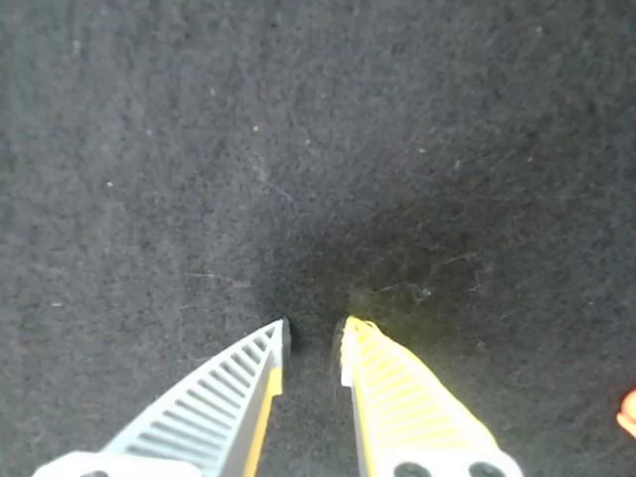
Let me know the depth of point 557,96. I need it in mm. 105 mm
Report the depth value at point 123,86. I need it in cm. 11.1 cm
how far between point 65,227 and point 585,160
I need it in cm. 13.9 cm
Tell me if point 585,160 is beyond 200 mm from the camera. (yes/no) no
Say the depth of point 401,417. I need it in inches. 3.3 in
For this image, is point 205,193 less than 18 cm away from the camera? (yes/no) yes
